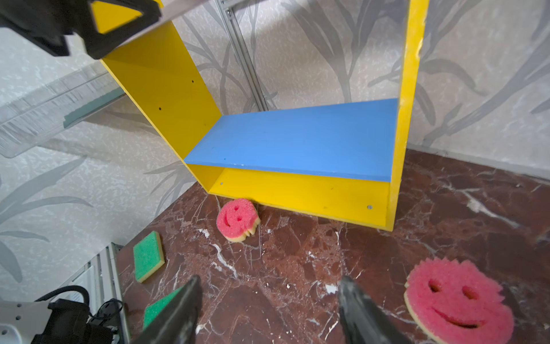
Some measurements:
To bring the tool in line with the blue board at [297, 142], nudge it right.
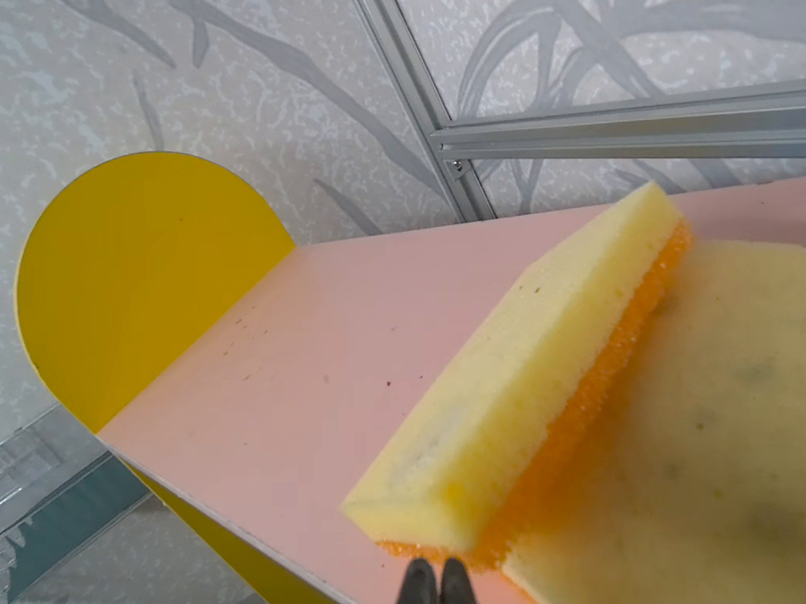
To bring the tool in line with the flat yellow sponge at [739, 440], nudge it right.
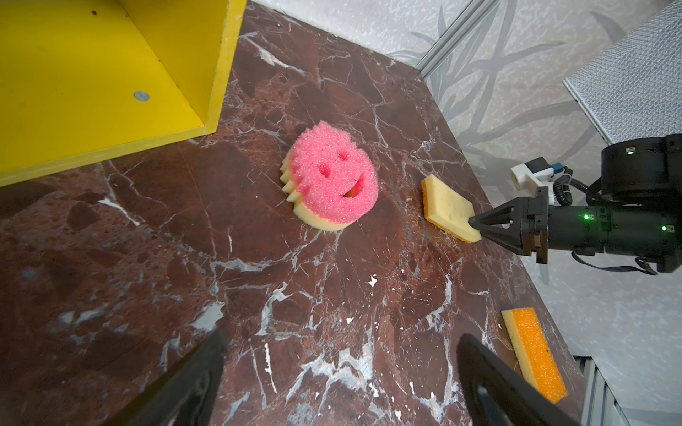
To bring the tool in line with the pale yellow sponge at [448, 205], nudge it right.
